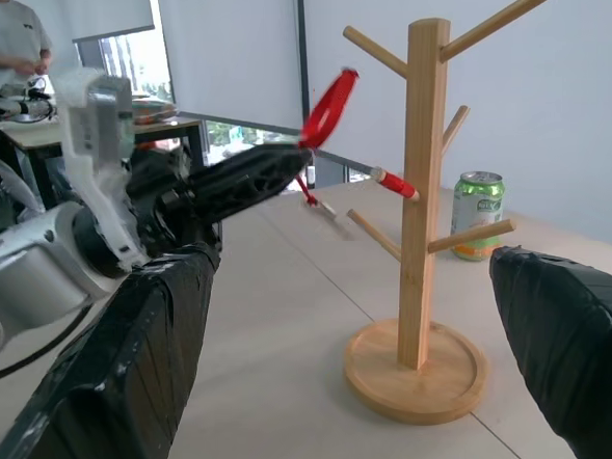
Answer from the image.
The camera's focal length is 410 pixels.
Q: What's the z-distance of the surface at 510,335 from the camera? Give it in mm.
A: Roughly 91 millimeters
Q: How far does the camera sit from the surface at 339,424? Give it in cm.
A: Roughly 32.3 centimeters
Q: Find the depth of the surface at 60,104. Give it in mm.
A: Roughly 202 millimeters
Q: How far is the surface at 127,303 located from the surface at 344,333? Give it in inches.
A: Roughly 14.6 inches
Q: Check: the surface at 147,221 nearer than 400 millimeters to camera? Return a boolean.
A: True
